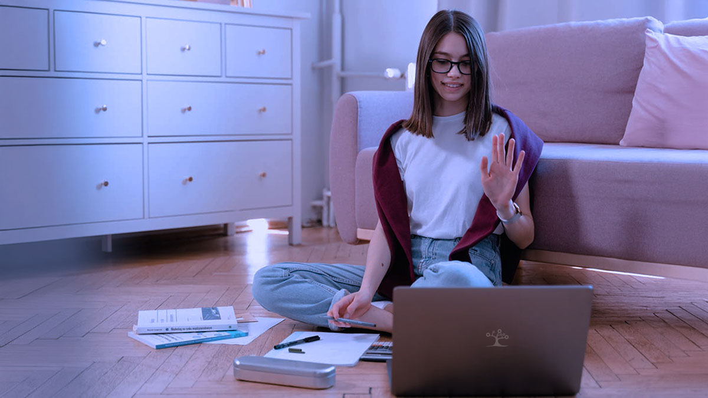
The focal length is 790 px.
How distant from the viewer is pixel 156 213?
8.98 feet

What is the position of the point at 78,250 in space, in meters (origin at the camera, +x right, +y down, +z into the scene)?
(-1.04, 0.19, 2.96)

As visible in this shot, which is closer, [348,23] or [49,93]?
[49,93]

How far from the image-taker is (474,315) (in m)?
1.25

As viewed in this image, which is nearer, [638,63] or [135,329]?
[135,329]

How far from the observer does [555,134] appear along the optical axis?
2482 mm

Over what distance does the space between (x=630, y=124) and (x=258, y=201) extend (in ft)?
4.55

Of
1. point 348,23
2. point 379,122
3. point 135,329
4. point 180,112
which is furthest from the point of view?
point 348,23

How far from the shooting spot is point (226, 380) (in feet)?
4.83

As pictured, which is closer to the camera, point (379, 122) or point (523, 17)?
point (379, 122)

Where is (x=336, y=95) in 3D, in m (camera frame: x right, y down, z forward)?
(-0.08, -0.47, 3.60)

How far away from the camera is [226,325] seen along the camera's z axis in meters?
1.78

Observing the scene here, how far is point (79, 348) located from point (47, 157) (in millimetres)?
1008

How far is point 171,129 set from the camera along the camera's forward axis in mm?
2754

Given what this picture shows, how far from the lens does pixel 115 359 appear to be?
63.1 inches

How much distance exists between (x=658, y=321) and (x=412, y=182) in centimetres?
72

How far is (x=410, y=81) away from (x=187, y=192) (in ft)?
3.48

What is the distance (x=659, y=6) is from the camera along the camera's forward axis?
109 inches

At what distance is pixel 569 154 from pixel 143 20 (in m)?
1.50

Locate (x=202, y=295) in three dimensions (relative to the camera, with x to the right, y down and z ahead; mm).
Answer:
(-426, 269, 2211)

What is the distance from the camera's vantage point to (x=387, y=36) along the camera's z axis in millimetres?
3531

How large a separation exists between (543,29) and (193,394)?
5.73 ft

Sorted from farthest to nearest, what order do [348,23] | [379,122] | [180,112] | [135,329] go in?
[348,23], [180,112], [379,122], [135,329]
